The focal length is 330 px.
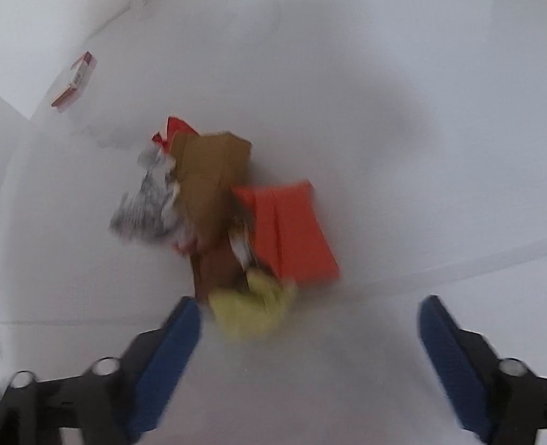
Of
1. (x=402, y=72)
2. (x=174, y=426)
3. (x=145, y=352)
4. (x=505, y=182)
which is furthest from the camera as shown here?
(x=402, y=72)

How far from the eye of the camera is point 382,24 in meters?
0.266

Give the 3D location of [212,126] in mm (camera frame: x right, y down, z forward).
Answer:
(-58, -90, 298)

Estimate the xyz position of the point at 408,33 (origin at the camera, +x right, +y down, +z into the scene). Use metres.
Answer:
(0.120, -0.176, 0.249)

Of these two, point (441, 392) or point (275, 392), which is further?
point (275, 392)

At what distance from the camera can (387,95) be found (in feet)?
0.756

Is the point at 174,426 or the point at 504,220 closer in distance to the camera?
the point at 504,220

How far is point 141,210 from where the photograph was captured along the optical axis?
0.201 meters

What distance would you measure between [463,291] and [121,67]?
0.578 m

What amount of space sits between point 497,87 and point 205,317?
0.276 meters

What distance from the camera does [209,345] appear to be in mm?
211

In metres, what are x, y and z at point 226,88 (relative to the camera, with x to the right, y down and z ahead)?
(-0.050, -0.136, 0.314)

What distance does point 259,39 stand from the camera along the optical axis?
0.333 meters

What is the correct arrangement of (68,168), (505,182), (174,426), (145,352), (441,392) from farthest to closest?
(68,168), (174,426), (505,182), (441,392), (145,352)

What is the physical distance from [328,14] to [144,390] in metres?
0.369

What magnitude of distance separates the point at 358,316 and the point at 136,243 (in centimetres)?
20.2

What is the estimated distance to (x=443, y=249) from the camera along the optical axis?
17.2 cm

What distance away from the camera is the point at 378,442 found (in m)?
0.145

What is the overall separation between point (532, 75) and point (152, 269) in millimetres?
351

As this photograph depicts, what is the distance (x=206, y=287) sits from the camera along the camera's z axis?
21.4cm

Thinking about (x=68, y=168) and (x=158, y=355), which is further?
(x=68, y=168)

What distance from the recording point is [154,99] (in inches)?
14.56

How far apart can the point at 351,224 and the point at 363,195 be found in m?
0.021
